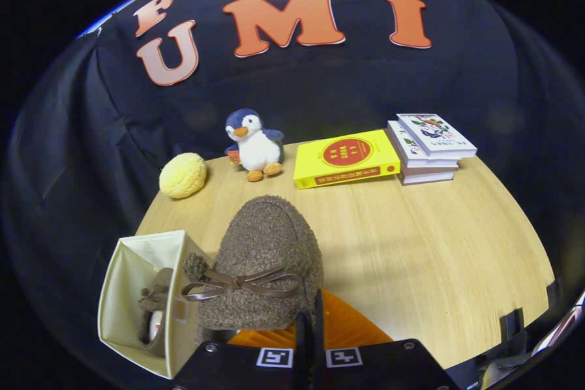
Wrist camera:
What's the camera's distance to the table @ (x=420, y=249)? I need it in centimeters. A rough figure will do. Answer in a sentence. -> Along the camera's viewing axis, the table is 37 cm out.
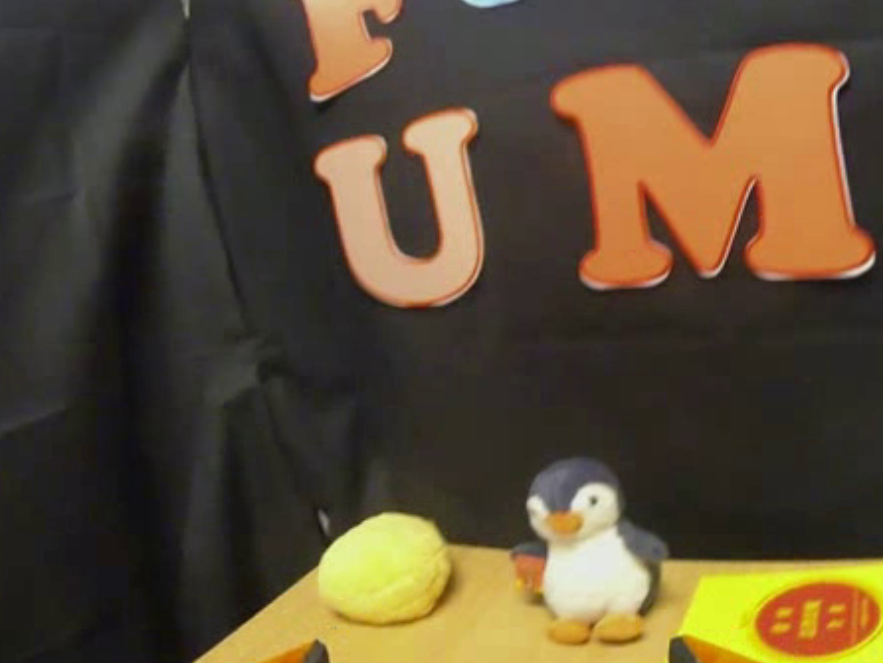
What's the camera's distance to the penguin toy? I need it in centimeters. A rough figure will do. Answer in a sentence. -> Along the camera's viewing axis, the penguin toy is 67 cm out.
